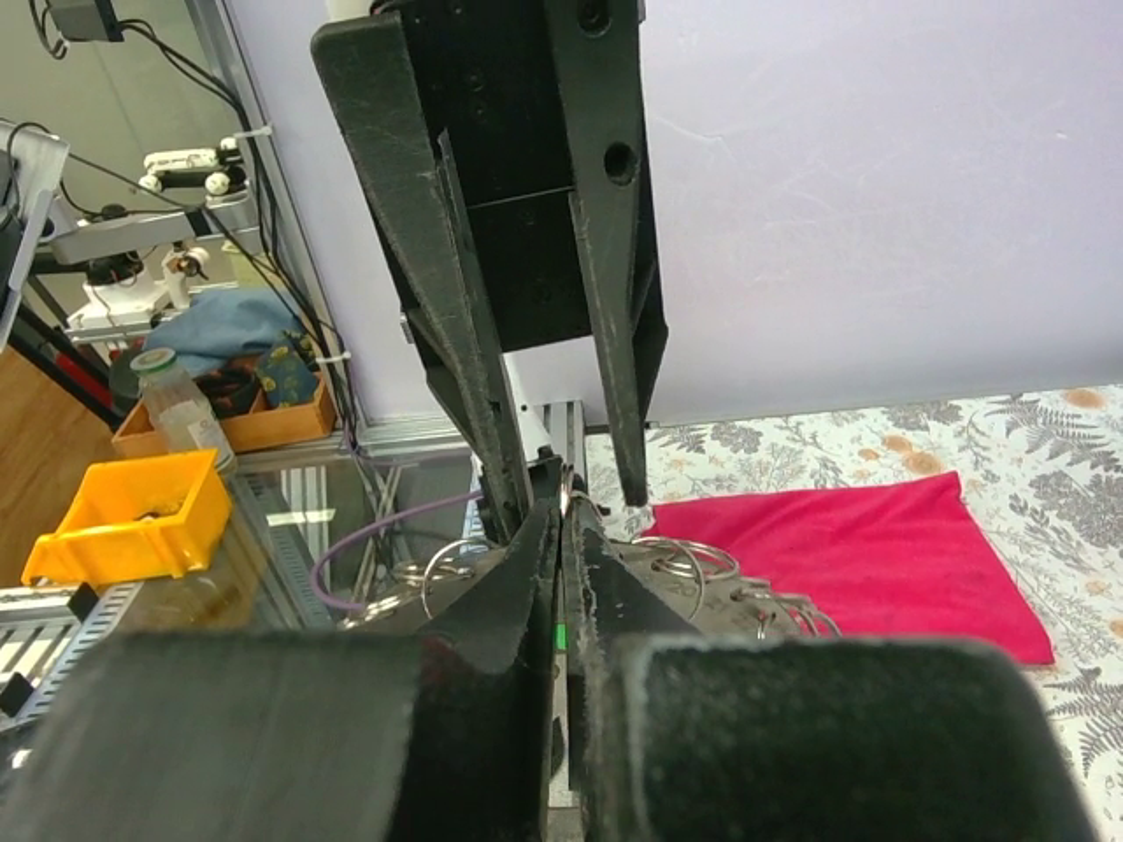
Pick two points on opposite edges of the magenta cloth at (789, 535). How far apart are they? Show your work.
Real span ~ 30.5 cm
Endpoints: (654, 514), (1006, 571)
Apparent span = sqrt((1006 - 654)**2 + (571 - 514)**2) = 357 px
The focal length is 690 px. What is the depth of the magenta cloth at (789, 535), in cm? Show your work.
Distance from the camera = focal length * real span / apparent span = 690 * 30.5 / 357 = 58.9 cm
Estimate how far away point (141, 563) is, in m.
0.689
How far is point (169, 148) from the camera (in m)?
2.163
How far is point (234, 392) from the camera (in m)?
0.880
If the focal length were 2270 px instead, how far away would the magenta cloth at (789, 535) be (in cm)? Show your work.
Distance from the camera = focal length * real span / apparent span = 2270 * 30.5 / 357 = 193.9 cm
